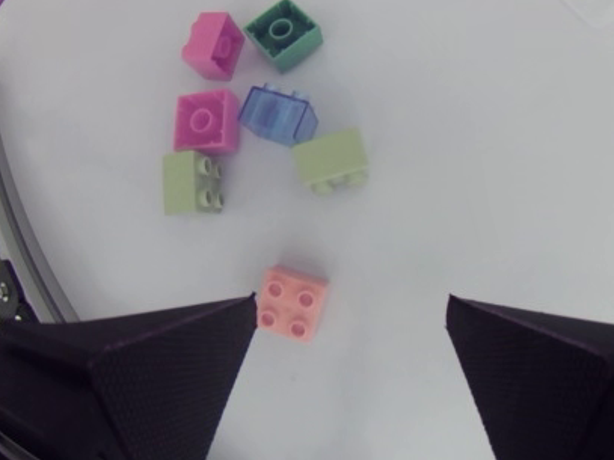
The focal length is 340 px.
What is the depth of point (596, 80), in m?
0.176
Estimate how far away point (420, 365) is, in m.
0.179
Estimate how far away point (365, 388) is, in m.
0.180
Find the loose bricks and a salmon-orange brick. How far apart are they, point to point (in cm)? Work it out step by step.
Loose bricks: at (276, 112), depth ≈ 15.4 cm
Salmon-orange brick: at (291, 302), depth ≈ 16.3 cm
Gap across the image ≈ 9.2 cm
Depth gap = 16.3 - 15.4 = 0.9 cm
Straight-line distance = √(gap across the image² + depth gap²) = √(9.2² + 0.9²) = 9.2 cm
